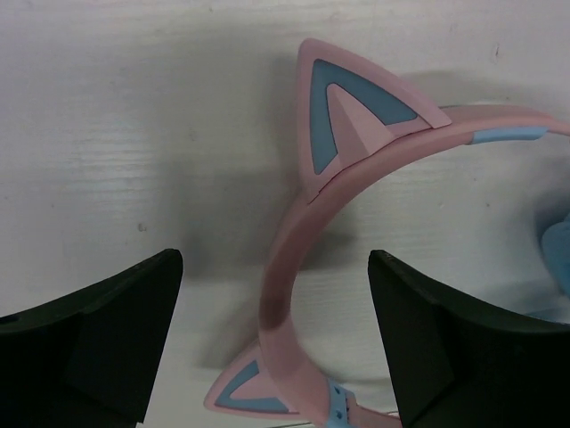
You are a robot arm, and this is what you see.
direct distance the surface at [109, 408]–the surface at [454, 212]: 0.16 m.
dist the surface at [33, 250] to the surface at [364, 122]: 0.15 m.
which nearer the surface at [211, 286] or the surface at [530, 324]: The surface at [530, 324].
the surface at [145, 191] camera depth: 0.15 m.
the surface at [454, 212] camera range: 0.17 m.
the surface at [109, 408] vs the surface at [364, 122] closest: The surface at [109, 408].
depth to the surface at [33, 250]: 0.15 m.
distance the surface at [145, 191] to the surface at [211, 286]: 0.06 m.
